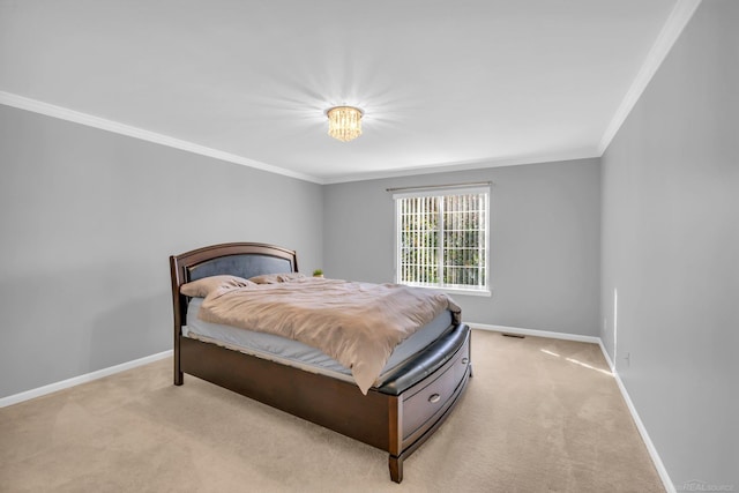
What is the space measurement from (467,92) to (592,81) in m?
0.86

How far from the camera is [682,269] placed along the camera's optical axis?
5.45ft

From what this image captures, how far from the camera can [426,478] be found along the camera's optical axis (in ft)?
6.16

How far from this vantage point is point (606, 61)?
2.14 metres

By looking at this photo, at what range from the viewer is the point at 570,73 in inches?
90.0

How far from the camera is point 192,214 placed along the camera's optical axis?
4059 millimetres

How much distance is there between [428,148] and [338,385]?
9.92 ft

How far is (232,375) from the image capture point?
2.73 m

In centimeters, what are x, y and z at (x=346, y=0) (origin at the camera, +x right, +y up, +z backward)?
(-11, 116, -159)

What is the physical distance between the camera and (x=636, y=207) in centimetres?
246

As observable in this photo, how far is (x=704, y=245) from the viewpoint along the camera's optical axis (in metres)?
1.45

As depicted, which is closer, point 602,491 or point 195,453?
point 602,491

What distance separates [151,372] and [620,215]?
15.4 ft

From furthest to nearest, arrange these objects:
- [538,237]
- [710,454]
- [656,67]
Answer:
[538,237]
[656,67]
[710,454]

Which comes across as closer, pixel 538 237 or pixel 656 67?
pixel 656 67

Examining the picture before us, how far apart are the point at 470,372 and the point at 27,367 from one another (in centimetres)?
381

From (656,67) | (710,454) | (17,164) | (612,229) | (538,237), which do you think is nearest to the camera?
(710,454)

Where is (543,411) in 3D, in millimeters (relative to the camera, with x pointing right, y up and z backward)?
(1334, -1267, -2592)

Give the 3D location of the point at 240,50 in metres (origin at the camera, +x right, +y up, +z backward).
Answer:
(-0.76, 1.16, -2.00)

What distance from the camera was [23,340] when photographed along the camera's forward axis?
277cm

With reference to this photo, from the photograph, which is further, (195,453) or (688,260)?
(195,453)

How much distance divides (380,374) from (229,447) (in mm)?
1128

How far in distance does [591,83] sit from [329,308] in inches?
97.8
